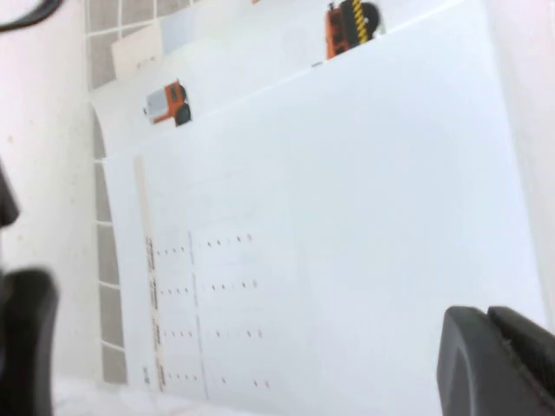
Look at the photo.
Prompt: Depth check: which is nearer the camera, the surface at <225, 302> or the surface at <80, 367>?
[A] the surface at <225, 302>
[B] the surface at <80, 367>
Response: [A] the surface at <225, 302>

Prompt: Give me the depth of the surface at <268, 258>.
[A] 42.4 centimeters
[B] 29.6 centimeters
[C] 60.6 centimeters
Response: [B] 29.6 centimeters

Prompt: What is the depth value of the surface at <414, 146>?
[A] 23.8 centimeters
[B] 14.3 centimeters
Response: [A] 23.8 centimeters

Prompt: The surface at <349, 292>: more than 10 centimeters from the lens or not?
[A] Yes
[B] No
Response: [A] Yes

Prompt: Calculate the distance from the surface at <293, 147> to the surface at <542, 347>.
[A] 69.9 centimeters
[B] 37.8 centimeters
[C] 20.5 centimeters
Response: [C] 20.5 centimeters

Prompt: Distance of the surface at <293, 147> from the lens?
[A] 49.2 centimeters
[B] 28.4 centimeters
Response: [B] 28.4 centimeters

